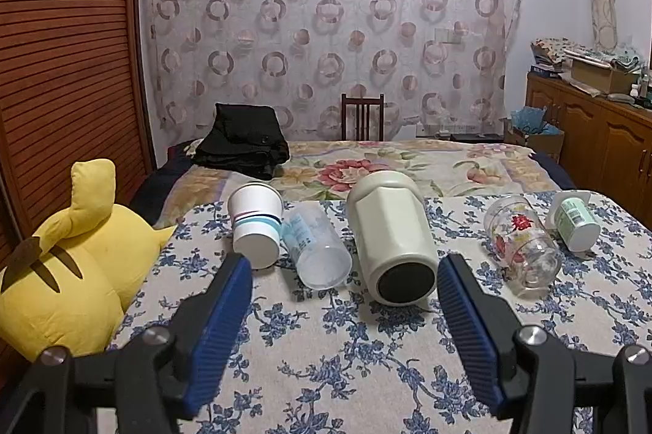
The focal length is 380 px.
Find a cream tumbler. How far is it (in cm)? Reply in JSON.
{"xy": [394, 245], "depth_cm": 32.3}
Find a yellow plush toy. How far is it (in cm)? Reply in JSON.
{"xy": [74, 266], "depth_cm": 50.0}
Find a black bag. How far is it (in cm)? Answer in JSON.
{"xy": [242, 141], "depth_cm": 129.7}
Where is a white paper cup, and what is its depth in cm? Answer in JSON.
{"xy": [256, 226], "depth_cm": 38.3}
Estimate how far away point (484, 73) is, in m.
2.16
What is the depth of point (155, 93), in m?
2.09
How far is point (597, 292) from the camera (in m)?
0.33
